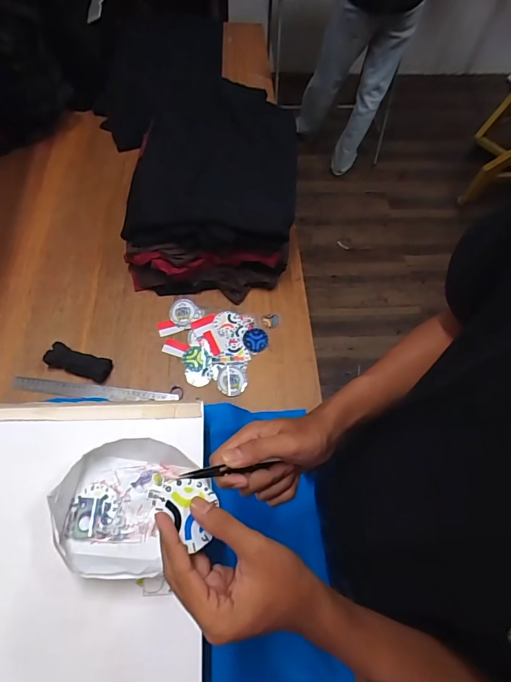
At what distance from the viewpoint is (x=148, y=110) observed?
1074mm

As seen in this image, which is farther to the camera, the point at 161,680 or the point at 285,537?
the point at 285,537

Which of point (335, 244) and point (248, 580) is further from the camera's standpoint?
point (335, 244)

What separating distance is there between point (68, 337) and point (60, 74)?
0.691 metres

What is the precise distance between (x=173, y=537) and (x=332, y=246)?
6.193 feet

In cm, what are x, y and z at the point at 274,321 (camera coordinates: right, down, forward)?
(4.1, -4.4, 87.0)

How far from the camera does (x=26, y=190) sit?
1020 mm

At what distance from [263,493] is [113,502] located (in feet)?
0.815

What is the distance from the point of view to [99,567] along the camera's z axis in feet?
1.500

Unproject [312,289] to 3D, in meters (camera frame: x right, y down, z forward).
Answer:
(0.270, -0.242, 1.853)

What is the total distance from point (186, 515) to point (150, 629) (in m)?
0.260

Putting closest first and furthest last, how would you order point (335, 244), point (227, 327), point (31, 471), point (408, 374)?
point (408, 374) → point (31, 471) → point (227, 327) → point (335, 244)

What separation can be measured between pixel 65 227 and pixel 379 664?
100.2cm

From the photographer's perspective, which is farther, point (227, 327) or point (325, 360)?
point (325, 360)

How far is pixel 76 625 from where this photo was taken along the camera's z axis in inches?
18.70

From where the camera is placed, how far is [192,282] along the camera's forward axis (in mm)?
870

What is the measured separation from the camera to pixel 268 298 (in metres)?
0.897

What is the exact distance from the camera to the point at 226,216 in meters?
0.782

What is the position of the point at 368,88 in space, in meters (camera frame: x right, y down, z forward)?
(0.535, -1.193, 1.860)

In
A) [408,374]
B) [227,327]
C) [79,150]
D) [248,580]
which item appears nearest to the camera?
[248,580]

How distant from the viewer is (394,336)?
5.862 ft

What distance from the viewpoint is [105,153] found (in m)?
1.071

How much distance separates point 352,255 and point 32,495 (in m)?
1.807
